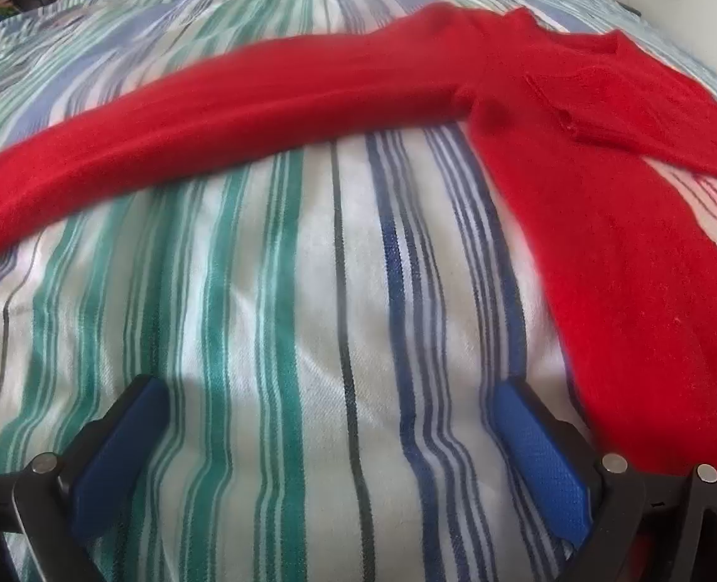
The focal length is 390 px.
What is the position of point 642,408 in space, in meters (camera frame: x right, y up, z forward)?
(0.084, -0.035, 0.088)

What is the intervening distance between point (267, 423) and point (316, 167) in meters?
0.094

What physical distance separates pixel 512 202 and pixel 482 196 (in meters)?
0.012

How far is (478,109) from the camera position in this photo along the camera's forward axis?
0.530 feet

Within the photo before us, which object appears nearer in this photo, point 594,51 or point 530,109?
point 530,109

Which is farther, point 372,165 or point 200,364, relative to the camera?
point 372,165

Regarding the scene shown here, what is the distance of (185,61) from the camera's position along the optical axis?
199mm

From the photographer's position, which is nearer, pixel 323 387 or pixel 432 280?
pixel 323 387

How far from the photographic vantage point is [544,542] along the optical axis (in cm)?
7.2

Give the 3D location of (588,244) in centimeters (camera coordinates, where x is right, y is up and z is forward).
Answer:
(8.2, 1.5, 12.1)

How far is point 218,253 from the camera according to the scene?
0.111 metres

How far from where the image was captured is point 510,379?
9.3cm

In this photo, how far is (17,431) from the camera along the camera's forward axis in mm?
70

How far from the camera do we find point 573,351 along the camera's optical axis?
103 millimetres

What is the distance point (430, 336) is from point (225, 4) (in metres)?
0.409

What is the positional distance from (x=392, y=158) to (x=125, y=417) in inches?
5.02

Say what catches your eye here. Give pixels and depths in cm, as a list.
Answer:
- bed cover (272, 357): 9.3 cm
- red knit sweater (648, 231): 12.7 cm

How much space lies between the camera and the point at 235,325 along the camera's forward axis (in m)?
0.097
